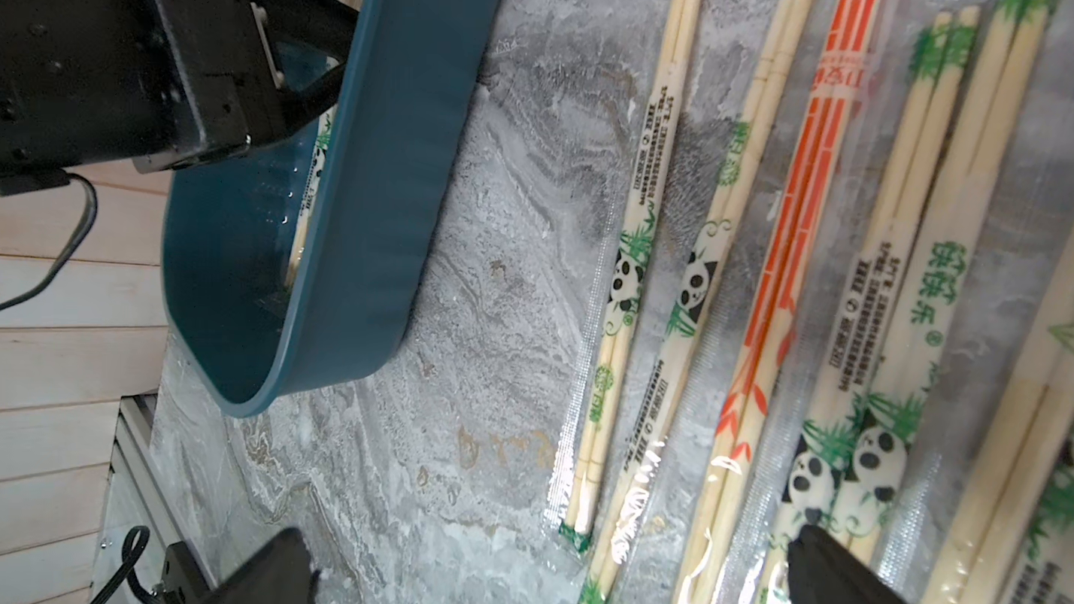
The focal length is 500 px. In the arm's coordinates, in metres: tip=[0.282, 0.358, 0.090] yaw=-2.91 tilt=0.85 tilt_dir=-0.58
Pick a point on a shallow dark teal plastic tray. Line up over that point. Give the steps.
Shallow dark teal plastic tray: at (414, 14)
Spot straight below the gripper: (705, 476)
Gap right in the image ≈ -0.085 m
Gap up in the image ≈ 0.144 m
Image right, in the arm's axes = (cos(yaw), sin(yaw)) = (cos(-2.91), sin(-2.91)) = (-0.973, -0.230)
Image up, in the arm's axes = (-sin(yaw), cos(yaw)) = (0.230, -0.973)
Move = gap right × image right + gap up × image up = -0.085 × (-0.973, -0.230) + 0.144 × (0.230, -0.973) = (0.116, -0.121) m
Goal = tip + move = (0.282, 0.358) + (0.116, -0.121) = (0.398, 0.237) m
Length of the move = √(0.116² + (-0.121)²) = 0.168 m
Lined up to begin with (within 0.02 m)? 0.168 ≥ 0.02, so no
